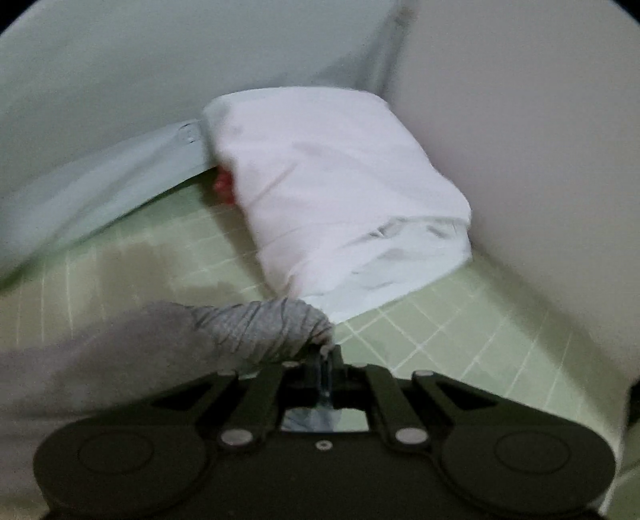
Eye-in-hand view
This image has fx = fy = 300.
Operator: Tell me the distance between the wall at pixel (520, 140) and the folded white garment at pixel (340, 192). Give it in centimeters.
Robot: Close to 25.0 cm.
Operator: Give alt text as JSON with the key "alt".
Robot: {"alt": "Black gripper at a grey cloth, with a folded white cloth on a pale green gridded surface"}
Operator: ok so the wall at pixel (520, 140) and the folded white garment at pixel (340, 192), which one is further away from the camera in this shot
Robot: That's the wall.
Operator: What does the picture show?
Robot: A black gripper reaches towards a grey piece of fabric on a pale green surface with a grid of light lines, with a folded white cloth lying behind it.
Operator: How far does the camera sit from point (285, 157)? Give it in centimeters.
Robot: It's 26.2 cm away.
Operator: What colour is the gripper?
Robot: The gripper is black.
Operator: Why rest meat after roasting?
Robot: Resting lets the juices settle, so less is lost when the meat is carved.
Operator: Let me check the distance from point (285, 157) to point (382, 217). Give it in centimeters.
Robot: It comes to 10.7 cm.
